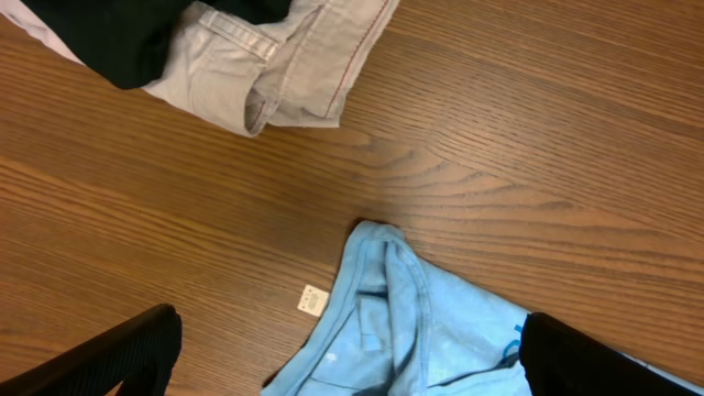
the tiny white tag near (314, 298) separation from fingertips ... 25 centimeters
